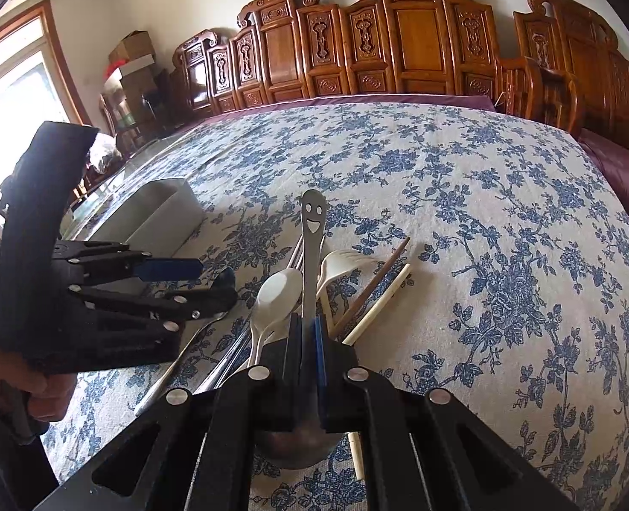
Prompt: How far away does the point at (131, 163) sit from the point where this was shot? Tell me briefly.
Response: The camera is 75.4 centimeters from the point at (131, 163).

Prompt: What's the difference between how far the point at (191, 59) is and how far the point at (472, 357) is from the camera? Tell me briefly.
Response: The point at (191, 59) is 116.4 centimeters farther back.

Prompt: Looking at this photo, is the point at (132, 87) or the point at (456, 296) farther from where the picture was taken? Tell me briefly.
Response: The more distant is the point at (132, 87).

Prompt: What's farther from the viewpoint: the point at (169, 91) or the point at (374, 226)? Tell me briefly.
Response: The point at (169, 91) is farther.

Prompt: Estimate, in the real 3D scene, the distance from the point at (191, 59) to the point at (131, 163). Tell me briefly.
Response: It's about 116.6 centimeters.

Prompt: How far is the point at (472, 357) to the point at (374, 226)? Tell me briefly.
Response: 13.6 centimeters

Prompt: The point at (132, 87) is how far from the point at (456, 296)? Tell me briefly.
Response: Close to 225.1 centimeters.

